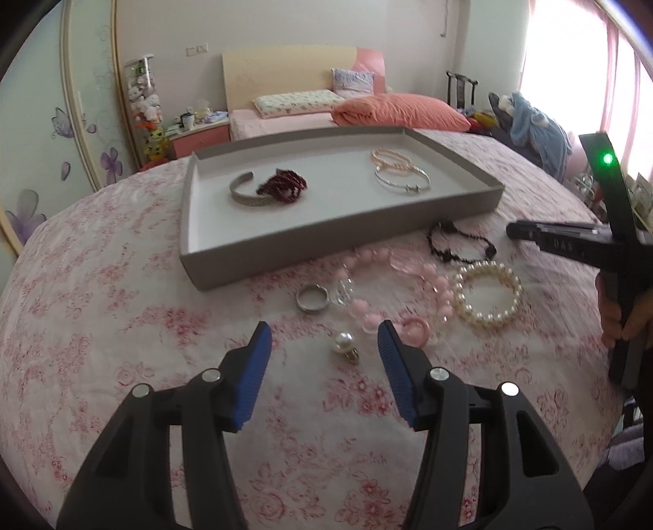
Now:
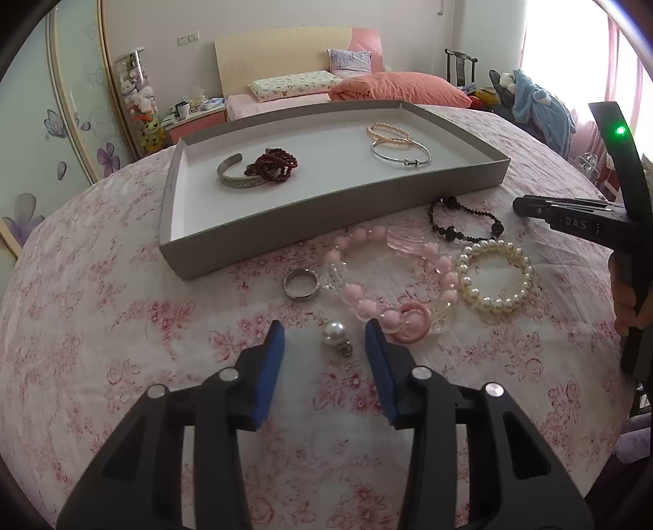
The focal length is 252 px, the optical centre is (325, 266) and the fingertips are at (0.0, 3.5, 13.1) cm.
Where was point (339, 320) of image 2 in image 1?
[347, 331]
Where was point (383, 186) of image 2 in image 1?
[386, 211]
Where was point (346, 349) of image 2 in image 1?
[353, 357]
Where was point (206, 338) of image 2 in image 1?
[222, 345]
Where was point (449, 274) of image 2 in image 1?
[445, 292]
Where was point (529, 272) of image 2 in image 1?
[519, 290]
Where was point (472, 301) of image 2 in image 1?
[466, 317]
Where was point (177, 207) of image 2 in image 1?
[192, 220]
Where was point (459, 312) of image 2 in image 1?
[454, 326]
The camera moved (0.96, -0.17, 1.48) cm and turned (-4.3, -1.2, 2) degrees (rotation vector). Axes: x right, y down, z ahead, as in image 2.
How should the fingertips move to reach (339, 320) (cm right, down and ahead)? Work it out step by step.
In image 1: (347, 331)
Lens distortion: small
Corrected for the turn = (347, 331) rotated by (4.3, 1.2, -2) degrees = (354, 310)
Shift in x = 354 - 339 = 15 px
Pixels from centre = 354 - 325 = 29 px
Depth = (focal length × move right - pixels from centre × move ahead) / shift = (252 × 0.96 - 29 × 1.48) / 15 = (241.92 - 42.92) / 15 = 199 / 15 = 13.3 cm
Right of the camera = (x - centre x) × depth / focal length = (339 - 325) × 13.3 / 252 = 0.7 cm
Down from the camera = (y - centre y) × depth / focal length = (320 - 266) × 13.3 / 252 = 2.9 cm
From the fingertips = (right, down, depth) - fingertips = (0.7, 2.9, 13.3) - (0.0, 3.5, 13.1) = (0.7, -0.6, 0.2) cm
Would the fingertips close on that exact spot? yes
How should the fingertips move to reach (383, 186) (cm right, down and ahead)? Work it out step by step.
In image 1: (386, 211)
Lens distortion: small
Corrected for the turn = (386, 211) rotated by (4.3, 1.2, -2) degrees = (391, 188)
Shift in x = 391 - 383 = 8 px, too small to triangulate
Depth ≈ 15.6 cm
Right of the camera ≈ 3.8 cm
Down from the camera ≈ -5.2 cm
From the fingertips = (right, down, depth) - fingertips = (3.8, -5.2, 15.6) - (0.0, 3.5, 13.1) = (3.8, -8.7, 2.5) cm
Would the fingertips close on that exact spot? no
